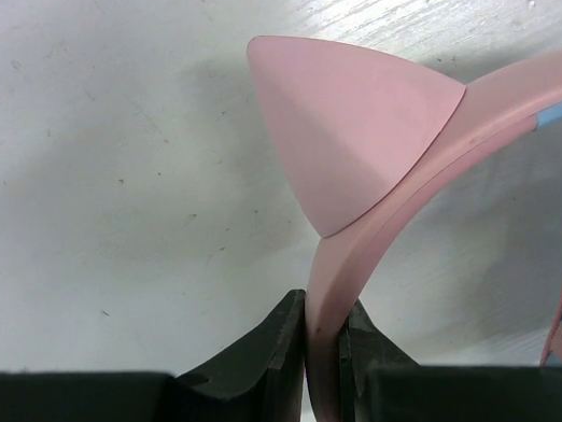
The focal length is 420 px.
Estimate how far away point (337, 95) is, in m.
0.100
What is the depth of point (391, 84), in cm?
9.9
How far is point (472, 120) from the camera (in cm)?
9.3
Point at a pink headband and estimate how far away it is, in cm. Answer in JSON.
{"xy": [444, 140], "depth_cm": 9.4}
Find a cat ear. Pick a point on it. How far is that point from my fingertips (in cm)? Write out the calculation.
Where the fingertips would meet: pixel (320, 296), depth: about 14.9 cm
Cat ear: pixel (346, 129), depth: about 9.9 cm
Ahead = object depth - fingertip depth = 9.9 - 14.9 = -5.0 cm
Right of the fingertips: about 0.8 cm
Down from the fingertips: about -4.5 cm
Total distance = sqrt(ahead^2 + right^2 + down^2) = sqrt((-5.0)^2 + 0.8^2 + (-4.5)^2) = 6.8 cm
